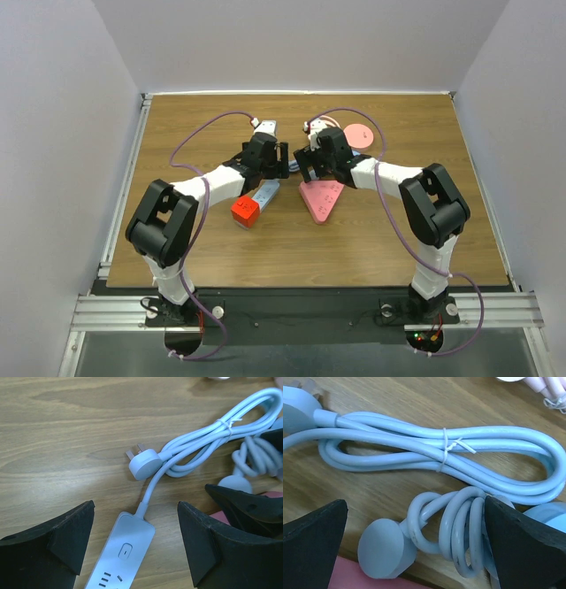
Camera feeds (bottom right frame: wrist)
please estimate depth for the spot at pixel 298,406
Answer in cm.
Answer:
14.7 centimeters.
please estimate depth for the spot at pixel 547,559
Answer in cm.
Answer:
7.6 centimeters.
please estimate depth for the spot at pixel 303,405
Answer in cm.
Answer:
14.9 centimeters.
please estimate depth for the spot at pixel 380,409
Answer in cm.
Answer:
18.1 centimeters.
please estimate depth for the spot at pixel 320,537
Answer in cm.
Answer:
11.3 centimeters.
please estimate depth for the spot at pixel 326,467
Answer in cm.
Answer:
18.1 centimeters.
